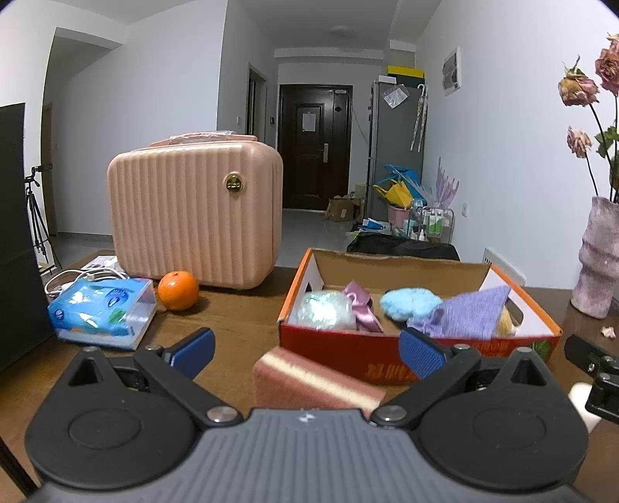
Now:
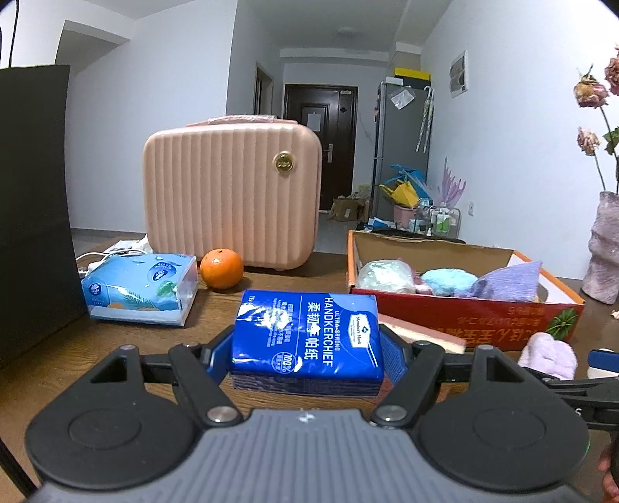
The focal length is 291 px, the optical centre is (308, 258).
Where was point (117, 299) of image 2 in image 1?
[77, 325]
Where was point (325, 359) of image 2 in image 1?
hidden
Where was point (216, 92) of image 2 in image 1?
[208, 95]
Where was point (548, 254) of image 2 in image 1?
[541, 259]
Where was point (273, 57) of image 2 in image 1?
[267, 58]
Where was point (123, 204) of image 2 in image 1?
hidden
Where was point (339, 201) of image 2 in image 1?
[335, 201]
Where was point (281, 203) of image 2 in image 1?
[234, 224]
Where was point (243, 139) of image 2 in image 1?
[195, 160]
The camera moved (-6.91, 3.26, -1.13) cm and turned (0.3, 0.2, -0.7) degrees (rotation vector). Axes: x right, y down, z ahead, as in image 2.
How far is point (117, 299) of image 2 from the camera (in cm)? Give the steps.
Match in image 1: (77, 325)
Lens distortion: too large to triangulate
Depth ≈ 27.7 cm
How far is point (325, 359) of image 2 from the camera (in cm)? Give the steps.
Match in image 1: hidden, so can't triangulate
Depth ≈ 12.2 cm
